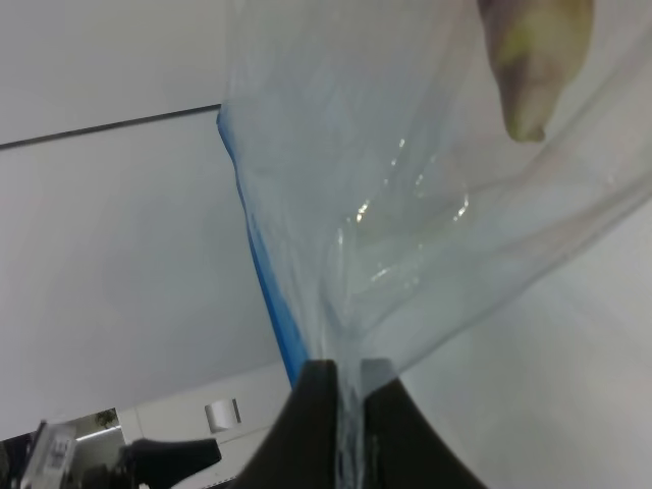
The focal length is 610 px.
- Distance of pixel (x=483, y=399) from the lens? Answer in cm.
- I'd say 39.3 centimetres.
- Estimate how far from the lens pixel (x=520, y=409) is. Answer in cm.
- 35.0 centimetres from the camera.
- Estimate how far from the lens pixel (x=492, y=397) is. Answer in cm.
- The depth is 37.9 centimetres.
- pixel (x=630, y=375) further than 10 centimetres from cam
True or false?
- true
